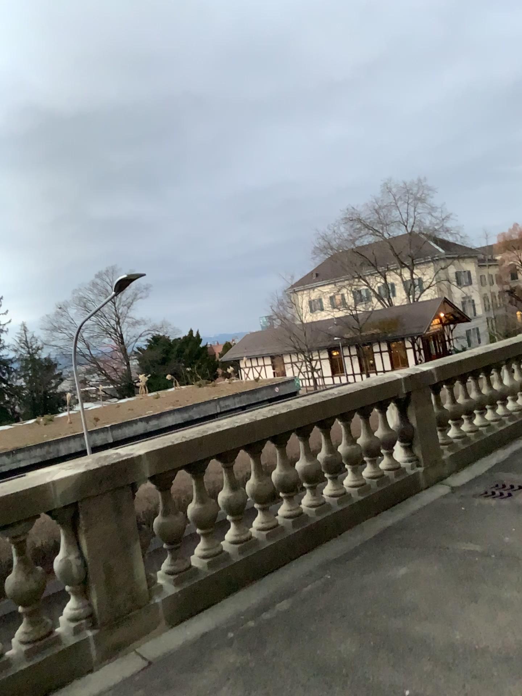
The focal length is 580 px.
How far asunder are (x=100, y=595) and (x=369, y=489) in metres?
2.45

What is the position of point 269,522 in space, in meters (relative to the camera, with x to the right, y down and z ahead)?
(0.07, 1.32, 4.18)

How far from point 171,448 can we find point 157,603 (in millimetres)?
909

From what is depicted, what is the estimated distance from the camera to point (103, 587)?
127 inches

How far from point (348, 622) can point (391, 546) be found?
1062 mm

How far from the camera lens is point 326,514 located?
14.6ft

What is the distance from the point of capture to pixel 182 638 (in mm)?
3252

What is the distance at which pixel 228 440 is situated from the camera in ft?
12.9

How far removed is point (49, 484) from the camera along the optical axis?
3.10 m

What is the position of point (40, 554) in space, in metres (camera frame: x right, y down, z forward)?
(-1.17, 1.14, 3.06)

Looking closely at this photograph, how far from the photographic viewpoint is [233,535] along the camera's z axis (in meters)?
3.99

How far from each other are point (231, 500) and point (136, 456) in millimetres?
894

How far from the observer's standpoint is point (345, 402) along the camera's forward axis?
15.7 ft

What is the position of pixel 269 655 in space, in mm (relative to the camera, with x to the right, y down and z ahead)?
(47, 1585, 2898)

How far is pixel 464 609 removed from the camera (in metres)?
2.96

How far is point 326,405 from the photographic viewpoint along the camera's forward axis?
15.2ft
